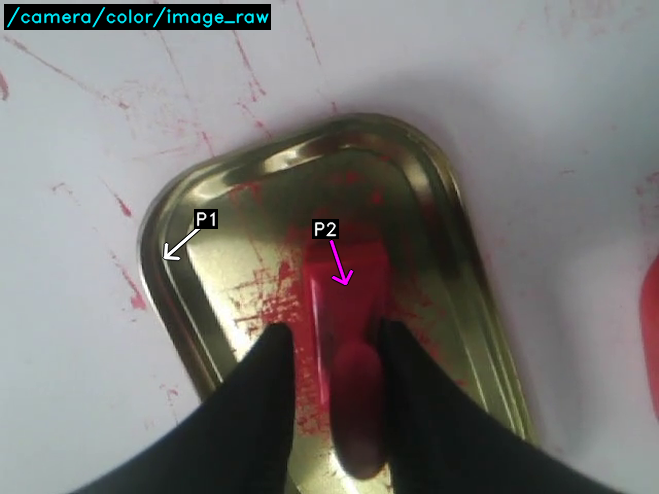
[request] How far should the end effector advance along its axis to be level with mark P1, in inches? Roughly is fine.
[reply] 1 inch
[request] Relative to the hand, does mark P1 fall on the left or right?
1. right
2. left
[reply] 2
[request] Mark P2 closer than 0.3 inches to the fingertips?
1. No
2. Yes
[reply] 1
